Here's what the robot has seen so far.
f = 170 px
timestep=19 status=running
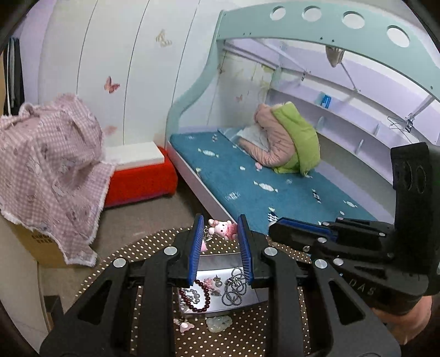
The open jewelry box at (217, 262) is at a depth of twenty-six centimetres.
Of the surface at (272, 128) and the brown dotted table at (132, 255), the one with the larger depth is the surface at (272, 128).
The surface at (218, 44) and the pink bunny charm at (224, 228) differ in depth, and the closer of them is the pink bunny charm at (224, 228).
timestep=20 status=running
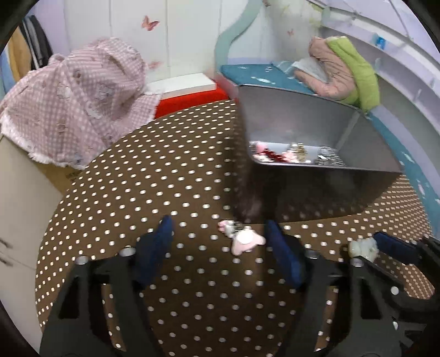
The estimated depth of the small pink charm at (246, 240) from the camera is eleven centimetres.
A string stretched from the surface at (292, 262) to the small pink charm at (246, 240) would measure four centimetres.
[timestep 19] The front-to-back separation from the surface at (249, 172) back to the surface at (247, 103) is fifty-one centimetres.
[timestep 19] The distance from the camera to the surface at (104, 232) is ninety-three centimetres.
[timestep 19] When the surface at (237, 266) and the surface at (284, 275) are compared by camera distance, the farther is the surface at (237, 266).
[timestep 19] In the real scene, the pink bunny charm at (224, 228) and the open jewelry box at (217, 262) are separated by seventeen centimetres, point to point.
